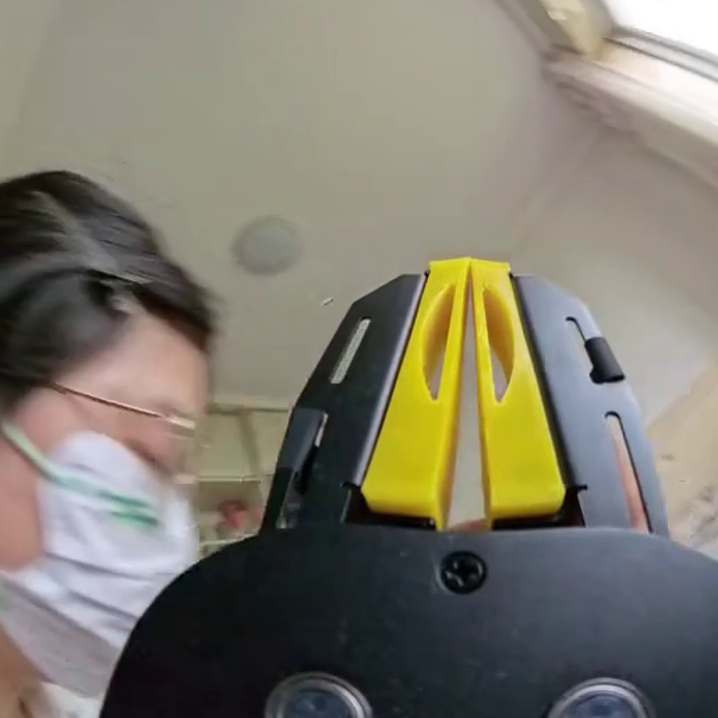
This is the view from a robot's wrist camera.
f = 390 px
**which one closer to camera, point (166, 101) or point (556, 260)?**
Point (166, 101)

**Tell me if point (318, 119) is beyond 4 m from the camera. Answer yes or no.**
No

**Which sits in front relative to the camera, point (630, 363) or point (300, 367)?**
Point (630, 363)

